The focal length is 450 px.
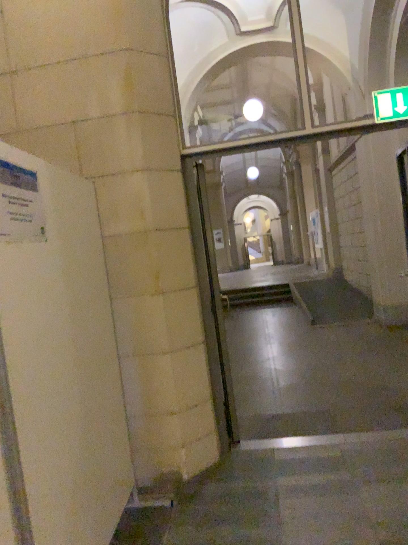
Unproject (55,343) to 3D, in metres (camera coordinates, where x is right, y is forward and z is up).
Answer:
(-0.60, 1.83, -0.31)

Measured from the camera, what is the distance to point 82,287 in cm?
227

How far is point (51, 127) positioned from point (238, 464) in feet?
8.42

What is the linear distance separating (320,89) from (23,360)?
2645 mm

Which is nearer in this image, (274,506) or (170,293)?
(274,506)

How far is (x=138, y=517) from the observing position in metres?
2.53

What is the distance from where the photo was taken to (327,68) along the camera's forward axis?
313cm

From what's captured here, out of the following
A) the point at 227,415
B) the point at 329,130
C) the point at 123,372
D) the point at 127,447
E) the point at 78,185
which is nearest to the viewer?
the point at 78,185

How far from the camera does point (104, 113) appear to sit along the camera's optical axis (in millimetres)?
2957

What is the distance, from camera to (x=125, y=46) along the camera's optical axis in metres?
2.95

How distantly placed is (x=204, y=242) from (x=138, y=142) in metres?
0.86

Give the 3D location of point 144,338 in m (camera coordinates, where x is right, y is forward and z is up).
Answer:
(-0.38, 2.96, -0.47)

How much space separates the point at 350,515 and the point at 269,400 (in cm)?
187

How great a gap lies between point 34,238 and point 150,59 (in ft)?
5.86

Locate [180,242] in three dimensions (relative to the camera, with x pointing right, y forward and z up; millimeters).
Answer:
(-154, 3109, 163)

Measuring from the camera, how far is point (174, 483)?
284cm

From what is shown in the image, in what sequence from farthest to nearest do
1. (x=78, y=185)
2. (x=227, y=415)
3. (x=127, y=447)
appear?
(x=227, y=415) > (x=127, y=447) > (x=78, y=185)

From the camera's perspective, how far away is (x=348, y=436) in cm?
328

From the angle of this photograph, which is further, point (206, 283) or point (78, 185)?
point (206, 283)

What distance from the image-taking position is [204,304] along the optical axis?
3287 mm

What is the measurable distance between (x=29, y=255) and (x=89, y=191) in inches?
38.3

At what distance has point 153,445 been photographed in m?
3.00

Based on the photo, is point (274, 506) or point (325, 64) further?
point (325, 64)
